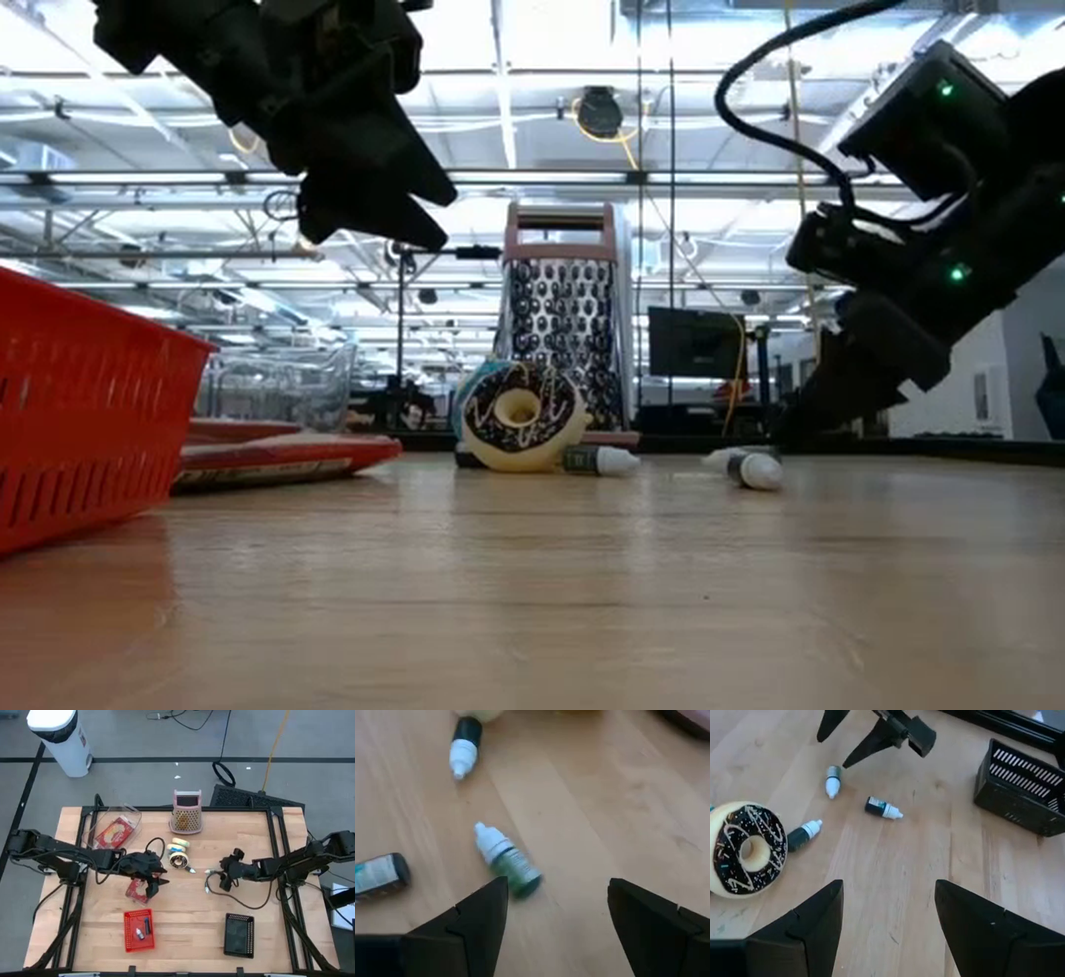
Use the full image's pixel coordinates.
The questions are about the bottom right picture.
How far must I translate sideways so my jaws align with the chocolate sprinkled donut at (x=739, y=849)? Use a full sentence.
Relative to the jaws, the side-to-side position of the chocolate sprinkled donut at (x=739, y=849) is 110 millimeters to the left.
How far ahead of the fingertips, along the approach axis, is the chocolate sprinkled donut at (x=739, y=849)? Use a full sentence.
Moving straight along its axis, the tool tip reaches the level of the chocolate sprinkled donut at (x=739, y=849) after 79 millimeters.
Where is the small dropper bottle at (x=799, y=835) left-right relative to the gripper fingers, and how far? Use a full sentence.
The left/right displacement of the small dropper bottle at (x=799, y=835) relative to the tool tip is 81 millimeters to the left.
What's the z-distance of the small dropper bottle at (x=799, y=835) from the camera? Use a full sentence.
Seen from the camera, the small dropper bottle at (x=799, y=835) lies at a depth of 251 millimeters.
